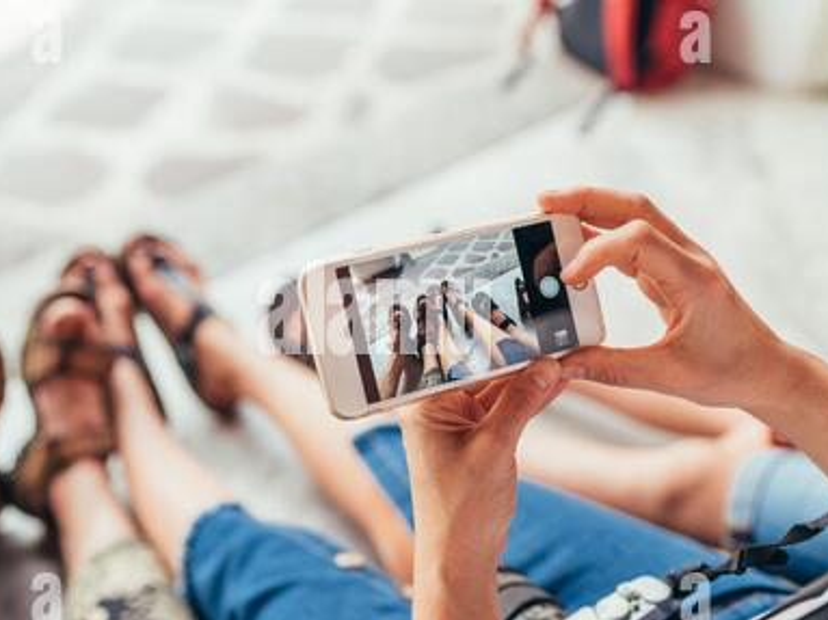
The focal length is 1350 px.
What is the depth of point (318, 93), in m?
1.558
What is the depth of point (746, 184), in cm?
132.1
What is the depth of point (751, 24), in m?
1.426
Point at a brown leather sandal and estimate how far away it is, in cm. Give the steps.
Position in the image: (44, 372)
Edges: (42, 517), (76, 290)
Span in the image = sqrt((76 - 42)**2 + (517 - 290)**2) = 230 px
Actual span ~ 20.5 cm
Distance from the camera = focal length * actual span / span in the image = 1350 * 20.5 / 230 = 120.3 cm
